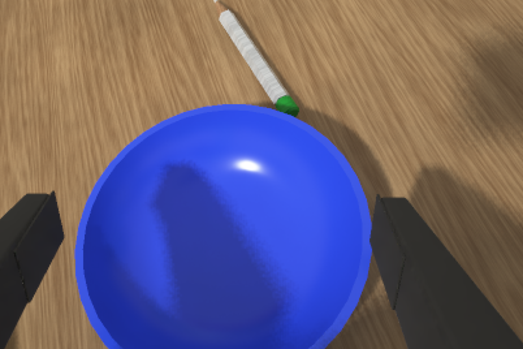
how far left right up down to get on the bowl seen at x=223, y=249 0.0 inches to the right, 1.5 inches down
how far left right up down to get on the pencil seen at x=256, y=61 0.5 inches to the right, 0.5 inches up
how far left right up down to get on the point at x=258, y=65 0.6 inches to the right, 0.4 inches up
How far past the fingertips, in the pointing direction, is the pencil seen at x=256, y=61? 4.1 inches
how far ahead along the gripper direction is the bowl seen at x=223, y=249 1.1 inches
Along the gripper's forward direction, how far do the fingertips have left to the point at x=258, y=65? 4.1 inches
